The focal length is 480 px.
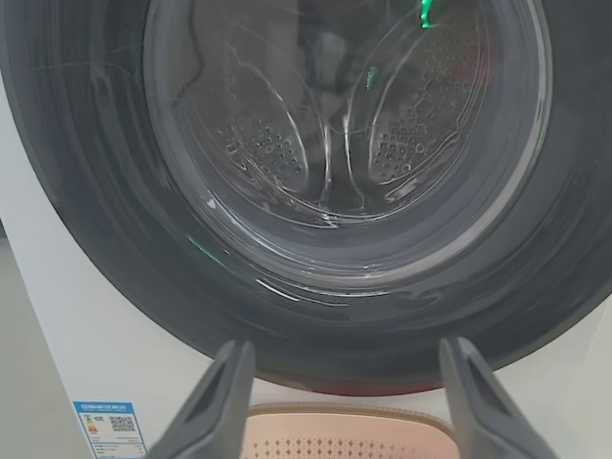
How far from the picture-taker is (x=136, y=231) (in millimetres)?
430

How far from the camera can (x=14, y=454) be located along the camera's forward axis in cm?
52.8

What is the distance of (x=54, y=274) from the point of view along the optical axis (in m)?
0.48

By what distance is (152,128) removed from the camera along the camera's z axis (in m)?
0.42

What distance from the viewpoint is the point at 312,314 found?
0.43 meters

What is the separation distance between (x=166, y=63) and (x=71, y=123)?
0.285ft

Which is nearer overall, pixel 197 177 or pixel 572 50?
pixel 572 50

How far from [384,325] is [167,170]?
0.758ft

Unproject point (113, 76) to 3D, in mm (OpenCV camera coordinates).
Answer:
(-146, -115, 394)

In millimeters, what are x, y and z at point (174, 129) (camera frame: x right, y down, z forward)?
(-110, -83, 428)

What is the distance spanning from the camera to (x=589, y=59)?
1.027ft

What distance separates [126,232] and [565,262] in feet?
1.18

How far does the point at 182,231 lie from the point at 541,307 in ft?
1.01

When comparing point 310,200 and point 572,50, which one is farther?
point 310,200

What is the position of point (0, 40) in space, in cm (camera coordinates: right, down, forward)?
(-20.1, -12.4, 34.3)

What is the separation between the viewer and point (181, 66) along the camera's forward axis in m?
0.41

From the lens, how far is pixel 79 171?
0.41 m

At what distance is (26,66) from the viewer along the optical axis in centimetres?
35.8

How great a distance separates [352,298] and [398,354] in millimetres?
65
